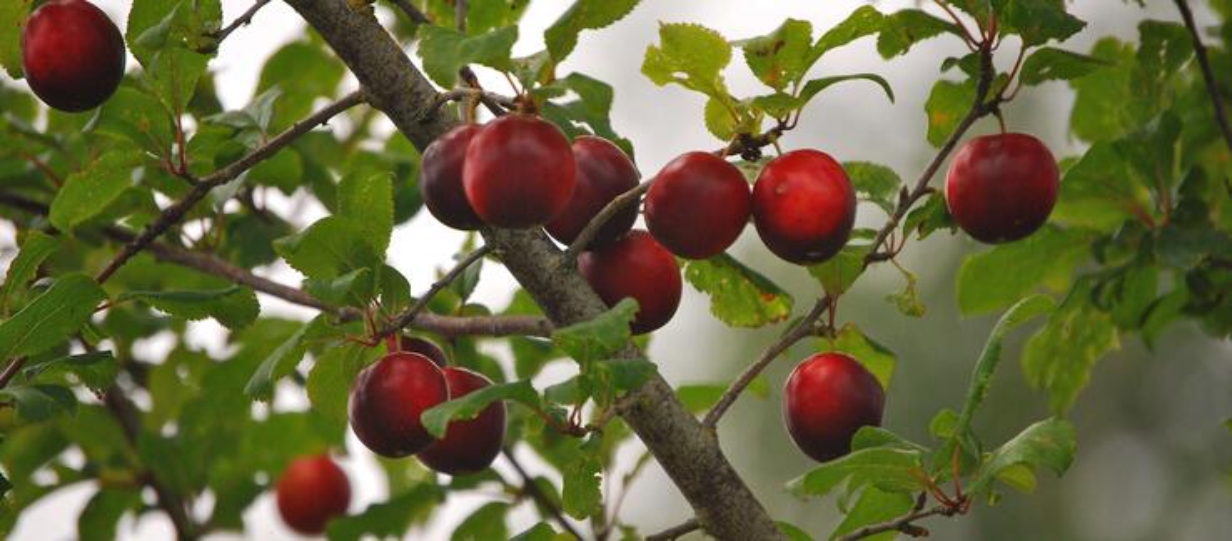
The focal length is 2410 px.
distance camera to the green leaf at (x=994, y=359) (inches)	24.6
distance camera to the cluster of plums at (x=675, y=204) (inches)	23.8
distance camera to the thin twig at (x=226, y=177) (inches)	25.0
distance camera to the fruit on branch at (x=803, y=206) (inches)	23.8
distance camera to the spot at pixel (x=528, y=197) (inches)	22.8
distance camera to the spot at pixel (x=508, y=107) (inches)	23.9
